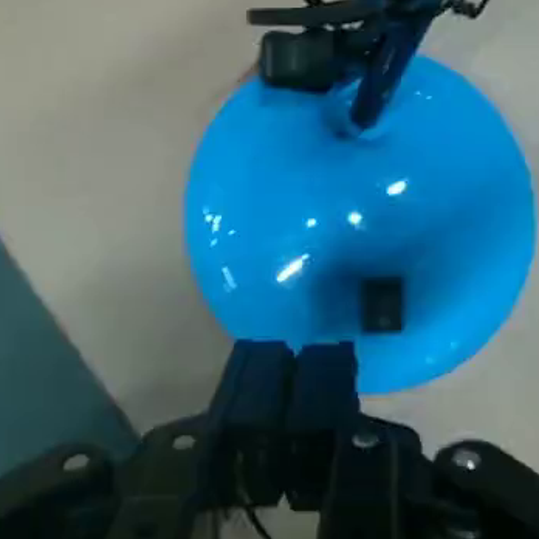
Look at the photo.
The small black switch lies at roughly 0.20 m from the camera.
